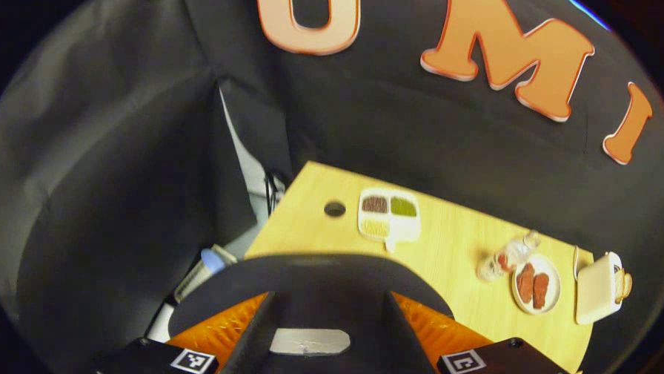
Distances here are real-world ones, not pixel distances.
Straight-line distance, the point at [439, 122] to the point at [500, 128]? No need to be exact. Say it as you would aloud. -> Six inches
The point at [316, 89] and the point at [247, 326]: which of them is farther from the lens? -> The point at [316, 89]
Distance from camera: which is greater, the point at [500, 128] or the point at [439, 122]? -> The point at [439, 122]
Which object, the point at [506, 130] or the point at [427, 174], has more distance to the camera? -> The point at [427, 174]
